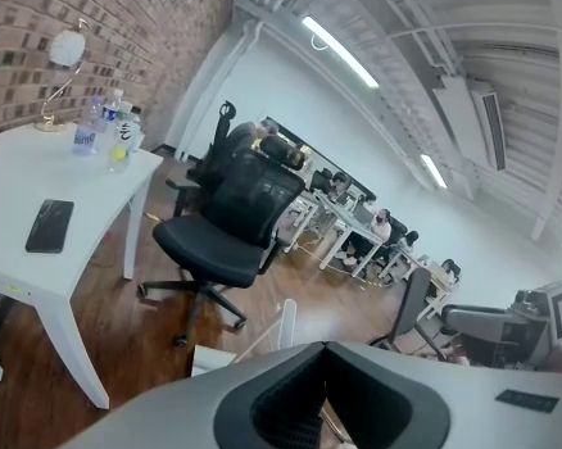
> Is the camera more than 1.4 m away from point [322, 190]? True or false?
true
> Estimate, in the real 3D scene, the distance from point [480, 172] to point [332, 168]. Measure in m. A rough figure will do.
3.2 m
> From this vantage point, how far off is point [203, 214]? Measure in m. A rough figure will do.
1.2 m
> Give me the range from the camera to point [193, 358]. Measure in m. A rough figure will do.
0.9 m
> Report the depth value at point [480, 172]. Measure in m. A rough figure will do.
2.5 m
> Say how much deeper point [332, 168] sits than point [168, 108]. Measure in m. A rough figure will do.
1.9 m
> Please report the distance between the lens and point [381, 182]. Measure in m. A rough figure will do.
4.7 m
